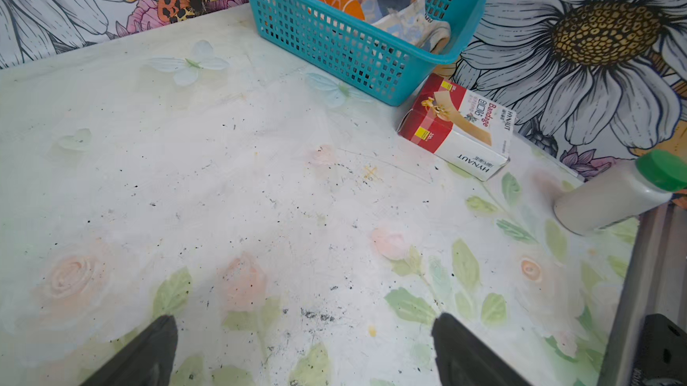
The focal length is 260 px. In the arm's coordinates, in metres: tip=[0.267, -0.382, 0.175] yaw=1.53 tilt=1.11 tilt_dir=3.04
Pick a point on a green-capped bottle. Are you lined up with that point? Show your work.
Green-capped bottle: at (616, 194)
Spot straight below the gripper: (280, 367)
Gap right in the image ~ 0.353 m
Gap up in the image ~ 0.139 m
Image right, in the arm's axes = (cos(yaw), sin(yaw)) = (cos(1.53), sin(1.53)) = (0.041, 0.999)
Image up, in the arm's axes = (-sin(yaw), cos(yaw)) = (-0.999, 0.041)
Move = gap right * image right + gap up * image up = 0.353 * (0.041, 0.999) + 0.139 * (-0.999, 0.041) = (-0.124, 0.358) m
Target = tip + move = (0.267, -0.382) + (-0.124, 0.358) = (0.143, -0.024) m
Length of the move = sqrt((-0.124)**2 + 0.358**2) = 0.379 m
Lined up (within 0.02 m)? 0.379 >= 0.02, so no
